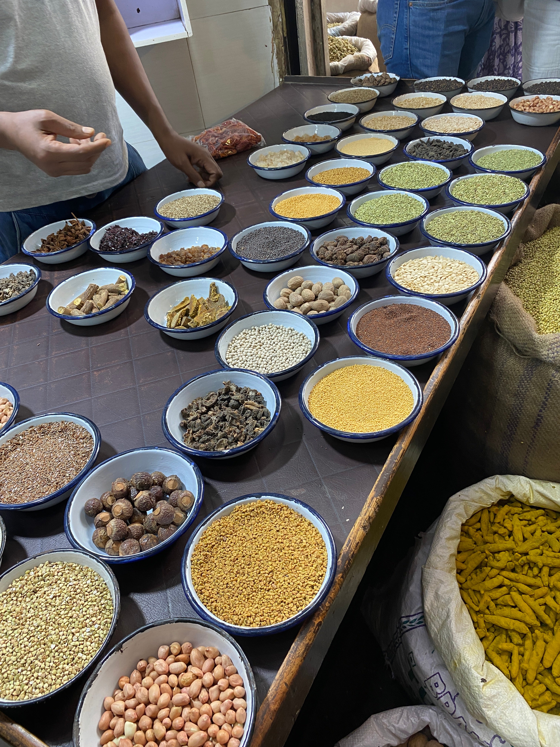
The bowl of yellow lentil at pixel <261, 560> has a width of 15.2 centimeters.
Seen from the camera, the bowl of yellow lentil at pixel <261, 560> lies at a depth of 61.5 centimeters.
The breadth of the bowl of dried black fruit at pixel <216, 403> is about 14.2 centimeters.
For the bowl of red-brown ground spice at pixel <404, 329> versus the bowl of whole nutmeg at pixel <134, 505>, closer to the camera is the bowl of whole nutmeg.
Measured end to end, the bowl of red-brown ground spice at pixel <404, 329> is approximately 14.6 centimeters.
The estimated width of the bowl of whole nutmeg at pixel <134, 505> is 15.2 centimeters.
